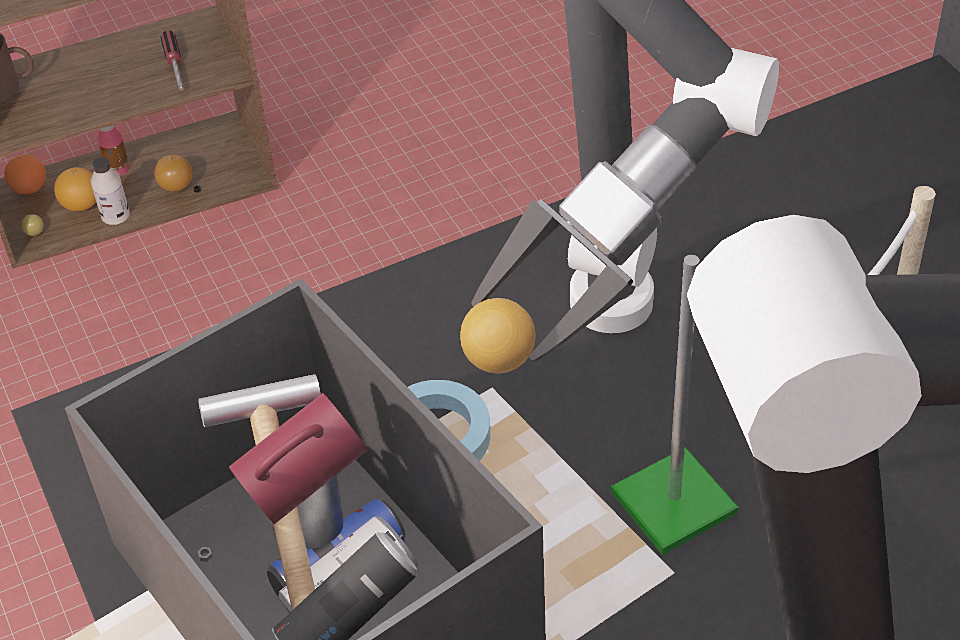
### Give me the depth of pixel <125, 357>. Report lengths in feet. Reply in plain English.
Its depth is about 9.4 feet.

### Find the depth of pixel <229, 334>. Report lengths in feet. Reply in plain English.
That's 5.2 feet.

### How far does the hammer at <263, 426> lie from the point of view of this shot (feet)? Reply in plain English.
Depth: 5.0 feet.

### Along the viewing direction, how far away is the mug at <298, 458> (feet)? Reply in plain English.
Approximately 4.9 feet.

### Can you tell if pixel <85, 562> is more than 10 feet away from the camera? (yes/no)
no

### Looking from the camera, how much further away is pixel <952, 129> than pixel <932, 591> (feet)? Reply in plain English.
Pixel <952, 129> is farther by 1.5 feet.

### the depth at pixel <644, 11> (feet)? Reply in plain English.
I'd estimate 4.7 feet.

